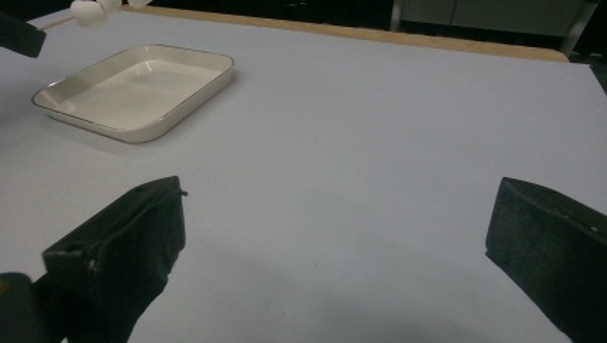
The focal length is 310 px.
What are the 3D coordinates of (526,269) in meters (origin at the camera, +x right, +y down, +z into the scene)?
(0.054, 0.024, 0.075)

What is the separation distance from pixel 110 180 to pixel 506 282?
258 millimetres

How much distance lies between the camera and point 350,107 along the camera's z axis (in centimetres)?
28.5

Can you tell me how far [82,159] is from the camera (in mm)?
244

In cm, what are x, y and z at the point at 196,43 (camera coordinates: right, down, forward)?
(-14.3, -17.3, 41.8)

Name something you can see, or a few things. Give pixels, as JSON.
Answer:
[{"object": "dish", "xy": [108, 120]}, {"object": "marshmallow", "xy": [88, 10]}]

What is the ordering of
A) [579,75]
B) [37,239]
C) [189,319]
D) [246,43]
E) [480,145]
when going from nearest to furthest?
1. [189,319]
2. [37,239]
3. [480,145]
4. [579,75]
5. [246,43]

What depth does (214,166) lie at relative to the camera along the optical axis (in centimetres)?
23.2

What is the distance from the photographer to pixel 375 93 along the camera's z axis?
0.990ft

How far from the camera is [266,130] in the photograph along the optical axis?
263 mm

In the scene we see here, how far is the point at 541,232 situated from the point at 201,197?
18.6 centimetres

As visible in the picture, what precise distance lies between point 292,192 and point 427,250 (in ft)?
0.29

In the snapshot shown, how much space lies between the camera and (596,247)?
0.06 meters

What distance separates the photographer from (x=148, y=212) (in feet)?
0.23

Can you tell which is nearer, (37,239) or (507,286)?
(507,286)

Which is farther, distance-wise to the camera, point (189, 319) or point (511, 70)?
point (511, 70)

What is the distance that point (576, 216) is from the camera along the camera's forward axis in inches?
2.59

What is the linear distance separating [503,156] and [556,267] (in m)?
0.19
